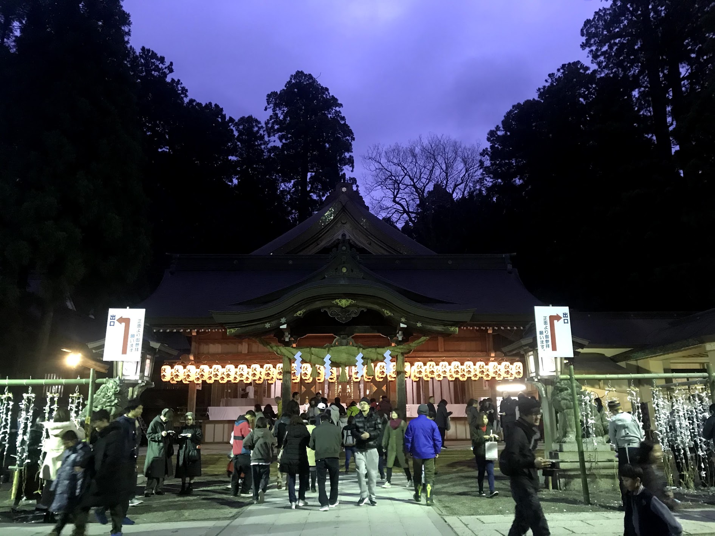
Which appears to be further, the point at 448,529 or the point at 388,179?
the point at 388,179

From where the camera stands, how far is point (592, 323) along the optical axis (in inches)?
722

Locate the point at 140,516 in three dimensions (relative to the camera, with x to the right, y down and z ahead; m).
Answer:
(-3.18, 3.65, 7.84)

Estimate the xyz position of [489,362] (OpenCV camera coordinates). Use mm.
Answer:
(4061, 2896, 16391)

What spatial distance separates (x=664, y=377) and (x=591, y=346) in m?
8.77

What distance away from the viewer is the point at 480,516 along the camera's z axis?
749cm

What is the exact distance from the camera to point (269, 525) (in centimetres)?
706

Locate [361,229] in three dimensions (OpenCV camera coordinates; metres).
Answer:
(0.15, -1.57, 21.78)

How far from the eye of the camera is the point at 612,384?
16.2m

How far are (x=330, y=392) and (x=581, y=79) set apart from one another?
24.7 metres

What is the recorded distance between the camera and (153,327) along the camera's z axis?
625 inches

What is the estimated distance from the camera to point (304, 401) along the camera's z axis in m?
16.5

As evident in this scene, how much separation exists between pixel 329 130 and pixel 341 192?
2388cm

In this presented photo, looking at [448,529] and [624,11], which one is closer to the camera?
[448,529]

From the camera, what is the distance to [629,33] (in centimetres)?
2847

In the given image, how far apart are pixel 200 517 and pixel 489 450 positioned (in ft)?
15.1

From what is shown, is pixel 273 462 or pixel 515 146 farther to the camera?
pixel 515 146

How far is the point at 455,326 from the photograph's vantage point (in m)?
14.9

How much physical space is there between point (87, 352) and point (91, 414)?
1001cm

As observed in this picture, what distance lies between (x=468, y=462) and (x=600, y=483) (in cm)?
436

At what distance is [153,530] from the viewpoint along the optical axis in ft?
22.5

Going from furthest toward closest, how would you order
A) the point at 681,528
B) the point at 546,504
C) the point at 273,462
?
the point at 273,462 → the point at 546,504 → the point at 681,528

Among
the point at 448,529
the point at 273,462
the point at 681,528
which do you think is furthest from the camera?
the point at 273,462
